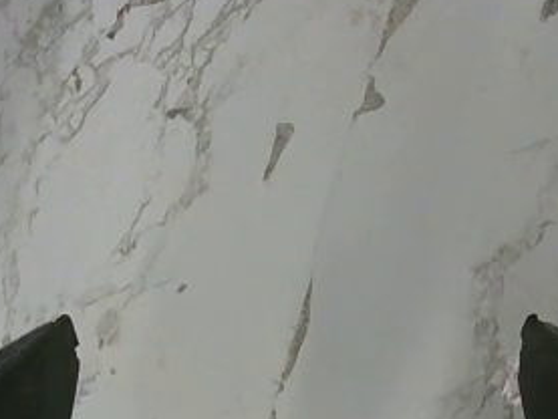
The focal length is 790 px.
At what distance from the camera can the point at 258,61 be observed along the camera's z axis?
0.28 metres

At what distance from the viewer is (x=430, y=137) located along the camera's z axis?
0.761 feet

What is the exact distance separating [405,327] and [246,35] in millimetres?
126

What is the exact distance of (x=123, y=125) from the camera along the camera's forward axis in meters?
0.31

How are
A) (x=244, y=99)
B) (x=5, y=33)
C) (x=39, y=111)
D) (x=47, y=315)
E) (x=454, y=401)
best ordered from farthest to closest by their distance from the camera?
(x=5, y=33), (x=39, y=111), (x=47, y=315), (x=244, y=99), (x=454, y=401)

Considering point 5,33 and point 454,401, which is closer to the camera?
point 454,401

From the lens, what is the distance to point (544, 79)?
0.21 m

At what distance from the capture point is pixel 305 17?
10.72 inches

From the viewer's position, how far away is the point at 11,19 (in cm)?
38.3

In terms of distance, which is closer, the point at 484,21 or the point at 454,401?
the point at 454,401

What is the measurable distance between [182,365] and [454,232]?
0.10m

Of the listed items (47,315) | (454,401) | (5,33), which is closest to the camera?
(454,401)

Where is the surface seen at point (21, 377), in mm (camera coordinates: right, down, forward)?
(-40, 26, 122)

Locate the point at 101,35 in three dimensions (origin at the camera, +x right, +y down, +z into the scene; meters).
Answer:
(-0.075, -0.073, 0.338)

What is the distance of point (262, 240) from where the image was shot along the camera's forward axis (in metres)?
0.26

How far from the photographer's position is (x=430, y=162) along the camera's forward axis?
23.0 cm

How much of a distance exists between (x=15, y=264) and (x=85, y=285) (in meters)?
0.05

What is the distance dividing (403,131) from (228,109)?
73 mm

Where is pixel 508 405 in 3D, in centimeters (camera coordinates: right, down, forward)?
(5.9, 5.0, 19.9)

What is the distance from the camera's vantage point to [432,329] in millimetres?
216

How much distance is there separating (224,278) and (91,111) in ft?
0.35

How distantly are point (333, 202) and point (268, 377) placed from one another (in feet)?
0.19
